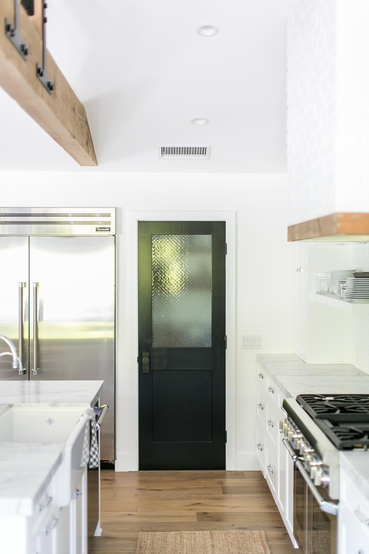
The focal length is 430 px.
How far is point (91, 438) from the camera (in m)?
2.188
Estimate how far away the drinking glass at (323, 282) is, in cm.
307.8
